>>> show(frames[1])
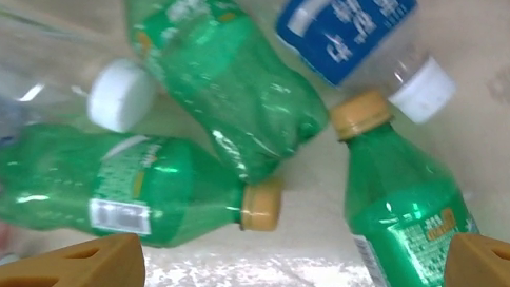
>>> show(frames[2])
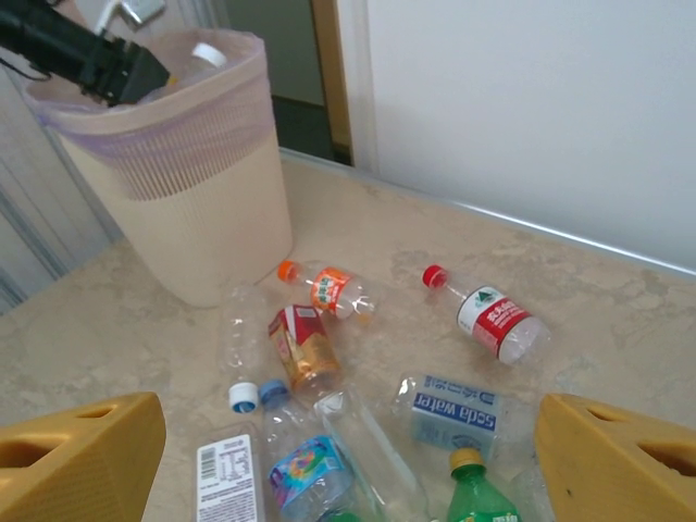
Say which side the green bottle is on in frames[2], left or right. right
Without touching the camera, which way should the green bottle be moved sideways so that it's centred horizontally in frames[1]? right
